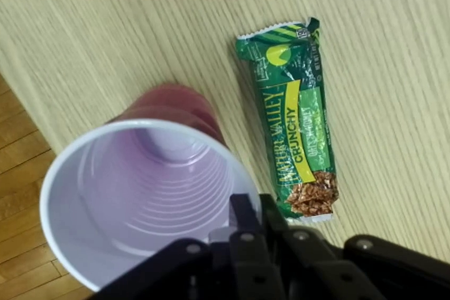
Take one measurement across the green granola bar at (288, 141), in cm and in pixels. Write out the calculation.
Physical span ≈ 12.7 cm
Edge pixels: (276, 25), (297, 217)
Apparent span = √((297 − 276)² + (217 − 25)²) = 193 px
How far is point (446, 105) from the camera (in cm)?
26.0
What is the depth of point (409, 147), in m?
0.27
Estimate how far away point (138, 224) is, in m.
0.21
